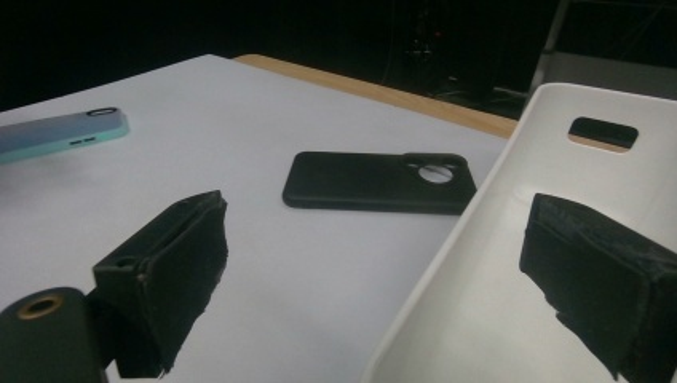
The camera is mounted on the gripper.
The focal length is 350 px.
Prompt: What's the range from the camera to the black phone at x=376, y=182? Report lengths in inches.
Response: Roughly 11.8 in.

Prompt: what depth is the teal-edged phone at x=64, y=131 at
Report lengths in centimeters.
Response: It's 38.2 cm away.

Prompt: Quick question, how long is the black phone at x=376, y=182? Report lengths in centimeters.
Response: My estimate is 16.0 cm.

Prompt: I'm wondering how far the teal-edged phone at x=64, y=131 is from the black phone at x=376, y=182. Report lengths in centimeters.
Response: About 35.1 cm.

